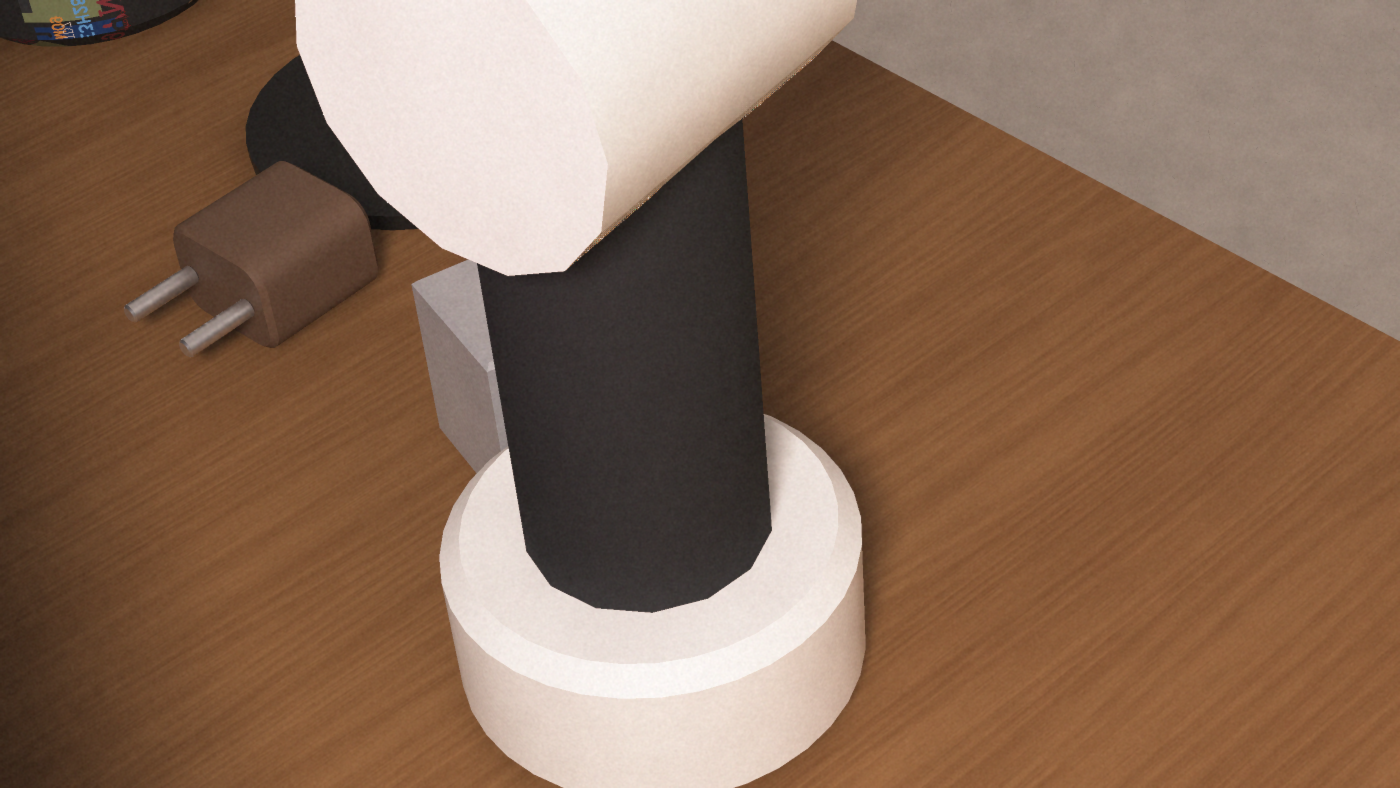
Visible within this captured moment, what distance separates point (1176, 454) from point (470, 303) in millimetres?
143

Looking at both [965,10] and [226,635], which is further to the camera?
[965,10]

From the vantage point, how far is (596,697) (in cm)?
38.7

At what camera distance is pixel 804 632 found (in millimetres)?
393

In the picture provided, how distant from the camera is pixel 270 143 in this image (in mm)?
561

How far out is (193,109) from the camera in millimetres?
582

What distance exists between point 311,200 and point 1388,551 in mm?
236

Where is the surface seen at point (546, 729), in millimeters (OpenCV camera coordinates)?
(-26, 57, 398)

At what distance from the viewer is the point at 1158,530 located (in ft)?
1.47

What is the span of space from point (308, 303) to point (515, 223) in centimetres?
18.6

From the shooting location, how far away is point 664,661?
386mm

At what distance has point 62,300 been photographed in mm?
528

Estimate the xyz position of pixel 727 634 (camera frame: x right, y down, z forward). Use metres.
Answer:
(0.005, 0.040, 0.390)

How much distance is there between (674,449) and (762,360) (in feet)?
0.41

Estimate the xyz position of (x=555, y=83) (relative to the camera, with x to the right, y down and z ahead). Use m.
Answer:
(-0.019, -0.041, 0.305)

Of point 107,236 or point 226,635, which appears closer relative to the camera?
point 226,635

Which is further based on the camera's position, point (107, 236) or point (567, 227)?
point (107, 236)

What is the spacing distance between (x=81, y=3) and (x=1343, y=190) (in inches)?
62.79

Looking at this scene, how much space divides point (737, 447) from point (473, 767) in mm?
83

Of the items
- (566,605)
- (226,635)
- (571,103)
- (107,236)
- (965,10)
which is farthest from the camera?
(965,10)

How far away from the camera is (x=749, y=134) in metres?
0.56

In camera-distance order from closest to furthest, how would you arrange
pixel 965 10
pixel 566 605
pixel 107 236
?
1. pixel 566 605
2. pixel 107 236
3. pixel 965 10

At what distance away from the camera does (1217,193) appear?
6.652 ft
